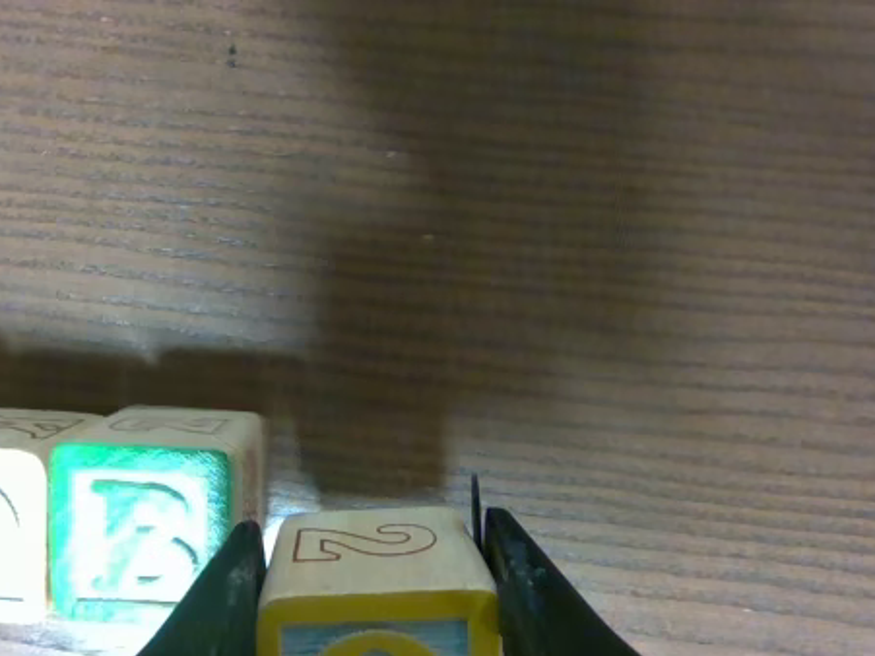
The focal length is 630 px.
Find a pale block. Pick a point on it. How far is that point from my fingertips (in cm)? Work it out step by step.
Where the fingertips would meet: pixel (359, 578), depth ≈ 9.5 cm
Pale block: pixel (377, 602), depth ≈ 7.3 cm
Ahead = object depth − fingertip depth = 7.3 − 9.5 = -2.2 cm
Right of the fingertips ≈ 0.2 cm
Down from the fingertips ≈ -0.5 cm
Straight-line distance = √(ahead² + right² + down²) = √((-2.2)² + 0.2² + (-0.5)²) = 2.3 cm
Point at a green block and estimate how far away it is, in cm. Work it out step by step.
Pixel: (140, 497)
Edges: (137, 619), (143, 445)
Span in pixels = √((143 − 137)² + (619 − 445)²) = 174 px
True span ≈ 2.9 cm
Distance from the camera = focal length × true span / span in pixels = 630 × 2.9 / 174 = 10.5 cm
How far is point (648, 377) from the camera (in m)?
0.130
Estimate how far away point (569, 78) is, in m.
0.125
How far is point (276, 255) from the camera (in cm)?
12.9
